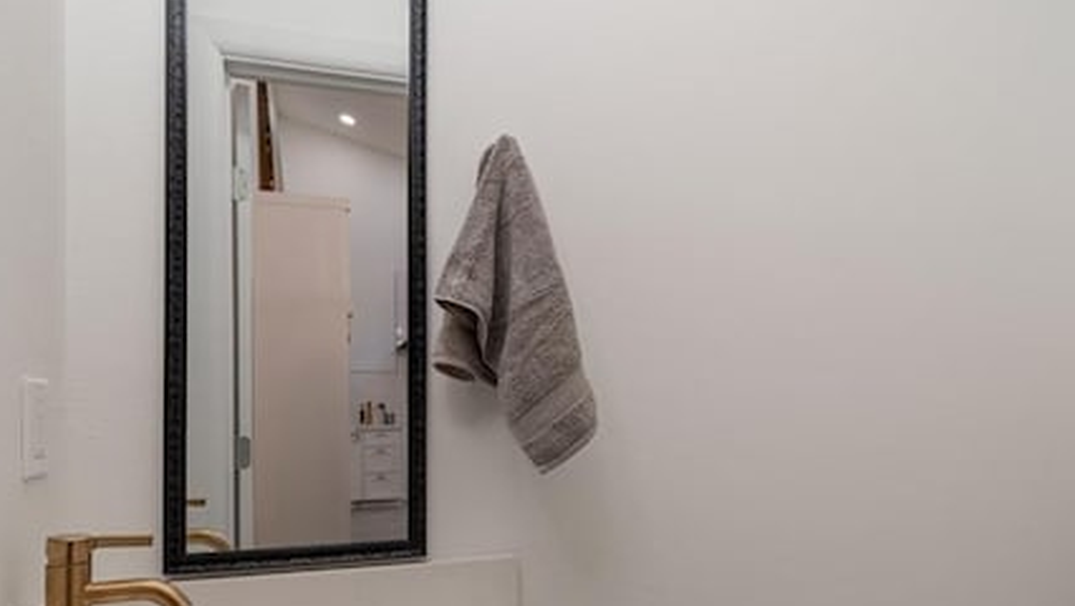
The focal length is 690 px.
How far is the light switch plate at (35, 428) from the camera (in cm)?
83.4
